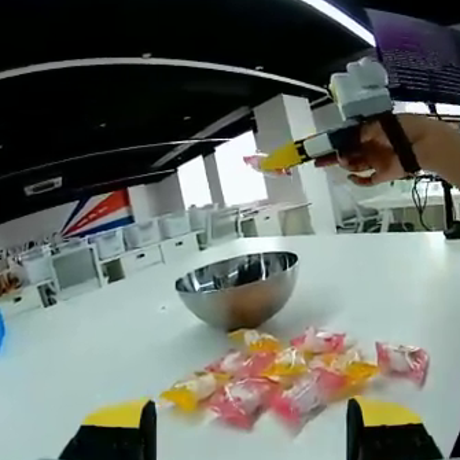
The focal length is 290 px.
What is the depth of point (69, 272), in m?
2.065
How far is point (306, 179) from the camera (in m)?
4.273
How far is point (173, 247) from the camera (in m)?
2.670
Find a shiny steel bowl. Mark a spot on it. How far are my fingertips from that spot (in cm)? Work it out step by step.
Where the fingertips would meet: pixel (244, 376), depth ≈ 12.4 cm
Shiny steel bowl: pixel (236, 293), depth ≈ 36.6 cm
Ahead = object depth - fingertip depth = 36.6 - 12.4 = 24.2 cm
Right of the fingertips ≈ -1.4 cm
Down from the fingertips ≈ -1.4 cm
Total distance = sqrt(ahead^2 + right^2 + down^2) = sqrt(24.2^2 + (-1.4)^2 + (-1.4)^2) = 24.3 cm
